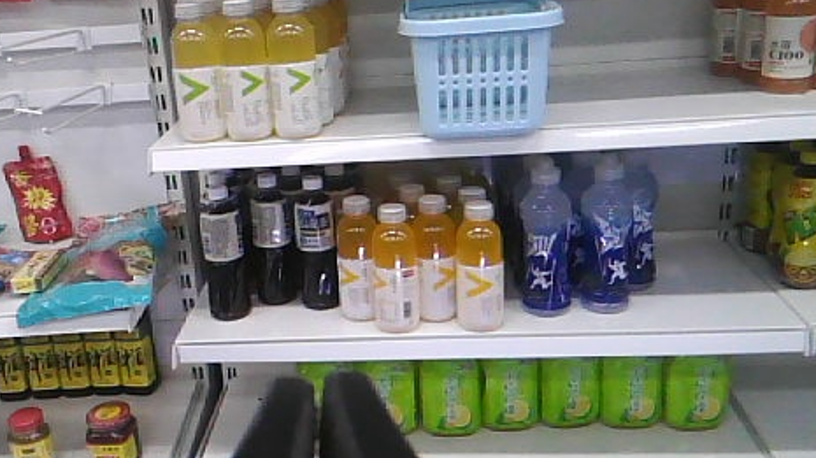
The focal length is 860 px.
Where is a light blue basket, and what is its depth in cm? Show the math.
Position in the image: (481, 44)
Edges: (413, 55), (550, 44)
Size in pixels = √((550 − 413)² + (55 − 44)²) = 137 px
True size ≈ 16.3 cm
Distance = focal length × true size / size in pixels = 860 × 16.3 / 137 = 102.3 cm
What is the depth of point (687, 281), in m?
1.336
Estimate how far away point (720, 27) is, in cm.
128.8
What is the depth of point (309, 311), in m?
1.342
